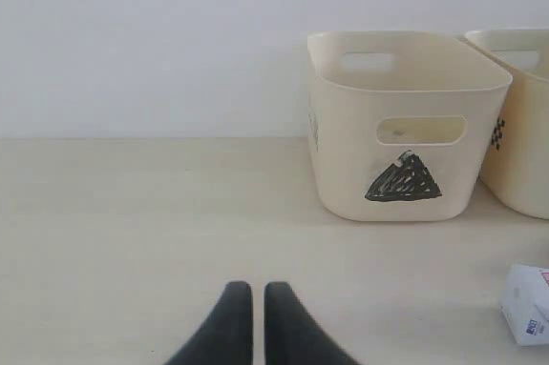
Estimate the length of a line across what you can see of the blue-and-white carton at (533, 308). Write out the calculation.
True size ≈ 5.5 cm
Edge pixels: (533, 267), (533, 345)
Apparent size = 345 − 267 = 78 px
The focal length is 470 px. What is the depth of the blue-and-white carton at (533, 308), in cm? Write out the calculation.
Depth = focal length × true size / apparent size = 470 × 5.5 / 78 = 33.1 cm
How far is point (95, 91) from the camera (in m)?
0.620
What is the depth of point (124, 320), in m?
0.355
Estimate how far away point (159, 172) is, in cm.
56.5
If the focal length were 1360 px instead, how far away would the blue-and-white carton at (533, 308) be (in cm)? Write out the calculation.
Depth = focal length × true size / apparent size = 1360 × 5.5 / 78 = 95.9 cm
